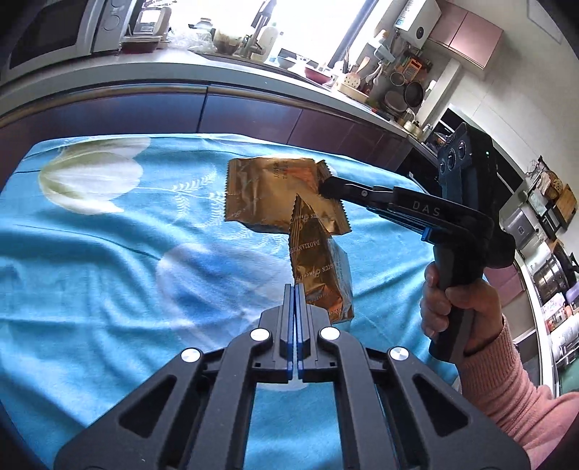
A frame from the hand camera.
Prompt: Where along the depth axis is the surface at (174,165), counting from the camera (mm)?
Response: Approximately 230 mm

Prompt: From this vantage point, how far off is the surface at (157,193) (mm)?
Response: Approximately 193 mm

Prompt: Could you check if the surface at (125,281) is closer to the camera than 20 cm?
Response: Yes

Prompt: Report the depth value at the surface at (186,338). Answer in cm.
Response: Approximately 12.5 cm

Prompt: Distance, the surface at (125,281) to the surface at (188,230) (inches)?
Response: Approximately 2.9 in

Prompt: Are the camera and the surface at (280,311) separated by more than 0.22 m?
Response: No

